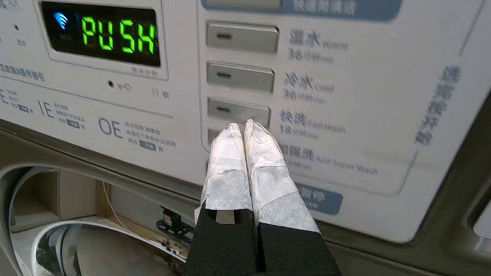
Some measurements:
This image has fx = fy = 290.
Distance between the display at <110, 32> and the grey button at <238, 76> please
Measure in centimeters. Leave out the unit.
7.0
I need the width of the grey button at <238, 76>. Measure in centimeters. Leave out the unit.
1.0
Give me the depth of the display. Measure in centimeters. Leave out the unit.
14.5
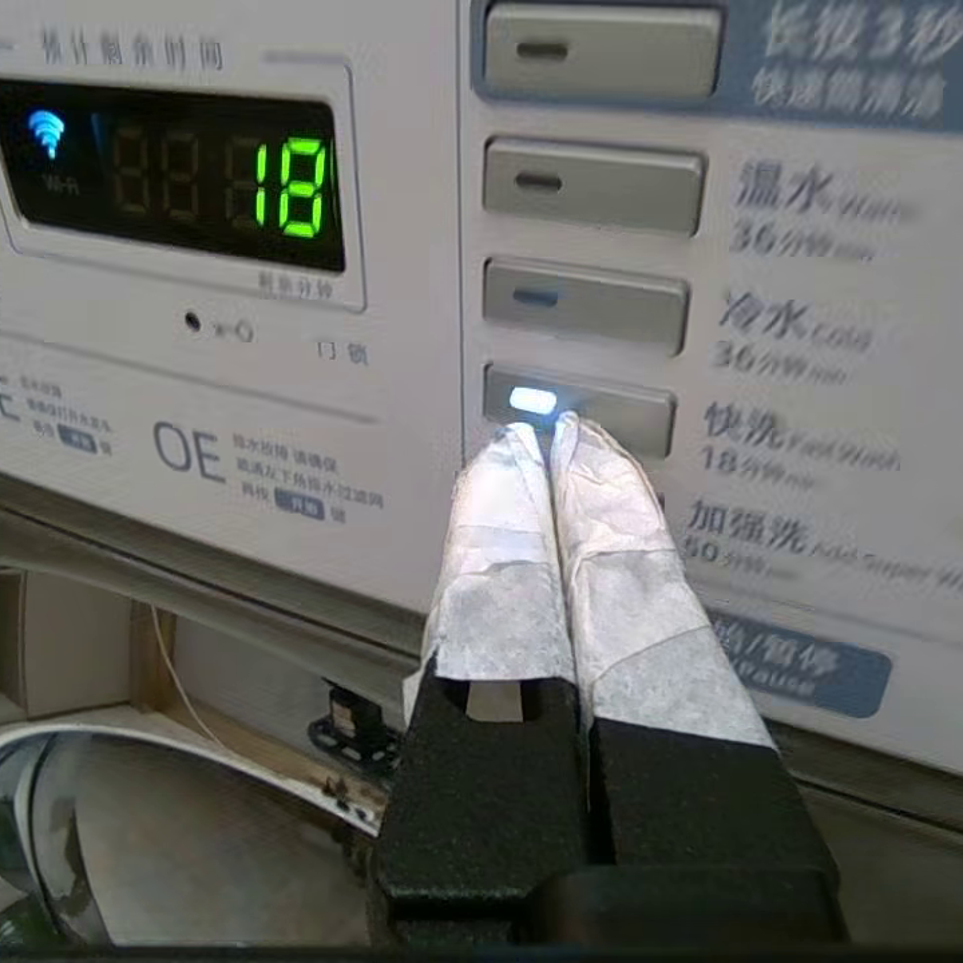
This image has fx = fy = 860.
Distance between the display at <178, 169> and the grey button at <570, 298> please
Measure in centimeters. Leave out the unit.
7.1
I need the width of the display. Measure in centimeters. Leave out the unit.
2.6
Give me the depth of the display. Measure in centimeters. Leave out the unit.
14.4
